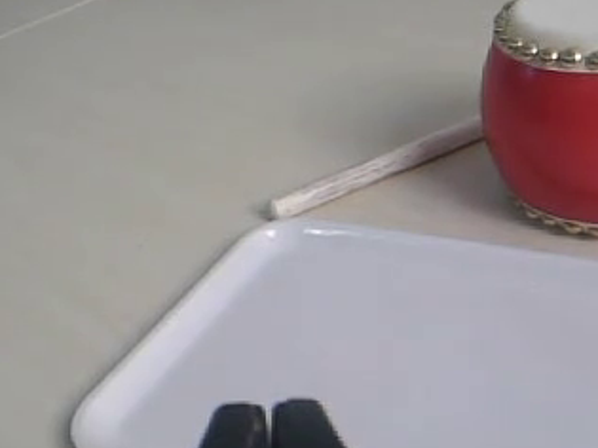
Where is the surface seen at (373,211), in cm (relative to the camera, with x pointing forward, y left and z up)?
(54.5, -4.3, 0.7)

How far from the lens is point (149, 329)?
1.566 ft

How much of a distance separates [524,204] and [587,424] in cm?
15.5

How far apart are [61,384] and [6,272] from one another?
0.12 metres

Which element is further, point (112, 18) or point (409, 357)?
point (112, 18)

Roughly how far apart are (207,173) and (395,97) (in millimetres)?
154

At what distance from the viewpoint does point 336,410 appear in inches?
16.00

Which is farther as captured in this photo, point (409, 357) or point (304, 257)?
point (304, 257)

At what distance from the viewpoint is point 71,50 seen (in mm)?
874

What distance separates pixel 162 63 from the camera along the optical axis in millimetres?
809

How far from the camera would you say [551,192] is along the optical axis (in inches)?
19.01

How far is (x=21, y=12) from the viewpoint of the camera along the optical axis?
1.00m

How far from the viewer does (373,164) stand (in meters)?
0.57

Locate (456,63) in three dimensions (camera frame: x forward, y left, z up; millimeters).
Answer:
(715, -119, 122)

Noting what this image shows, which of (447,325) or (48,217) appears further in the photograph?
(48,217)

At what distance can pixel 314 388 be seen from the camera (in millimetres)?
421

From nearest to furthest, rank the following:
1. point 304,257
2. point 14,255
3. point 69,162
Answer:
point 304,257 → point 14,255 → point 69,162

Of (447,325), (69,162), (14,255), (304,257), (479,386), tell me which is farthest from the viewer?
(69,162)

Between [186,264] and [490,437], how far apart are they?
0.687 ft

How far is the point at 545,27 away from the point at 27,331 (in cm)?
30.5

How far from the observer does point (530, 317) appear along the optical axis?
442 millimetres

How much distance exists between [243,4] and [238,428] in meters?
0.84

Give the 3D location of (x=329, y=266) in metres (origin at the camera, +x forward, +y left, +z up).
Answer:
(0.500, -0.016, -0.023)
